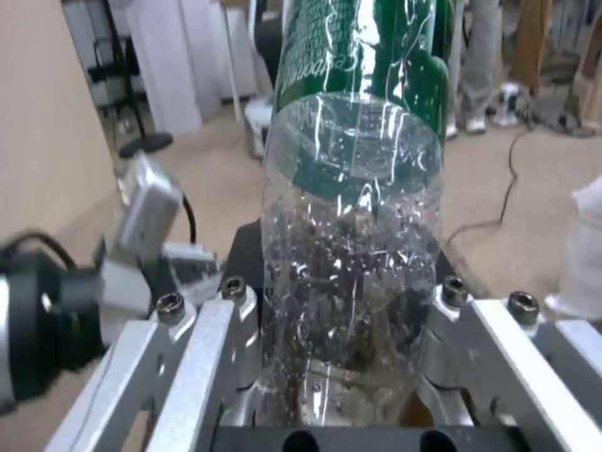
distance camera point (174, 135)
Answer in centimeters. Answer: 259.4 cm
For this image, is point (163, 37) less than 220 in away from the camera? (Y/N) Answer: Y
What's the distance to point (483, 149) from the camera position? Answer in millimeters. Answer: 1555 mm
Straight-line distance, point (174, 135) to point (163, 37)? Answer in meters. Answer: 0.569 m
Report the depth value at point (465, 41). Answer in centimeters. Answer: 164.4 cm
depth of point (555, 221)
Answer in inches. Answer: 41.2 in
